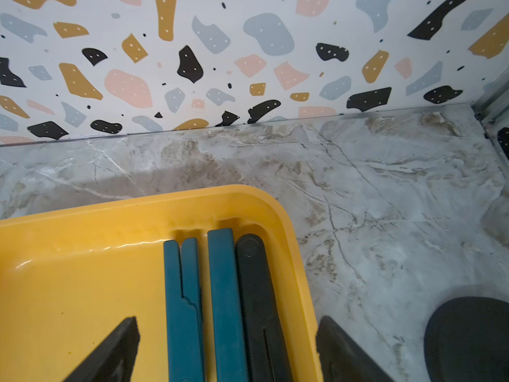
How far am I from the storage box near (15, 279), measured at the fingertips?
32.2 cm

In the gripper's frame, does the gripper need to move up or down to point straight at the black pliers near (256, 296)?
Down

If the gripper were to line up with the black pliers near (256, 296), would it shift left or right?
Right

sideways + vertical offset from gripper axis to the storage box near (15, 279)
26.3 cm to the left, 11.7 cm down

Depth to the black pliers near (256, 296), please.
21.7 cm

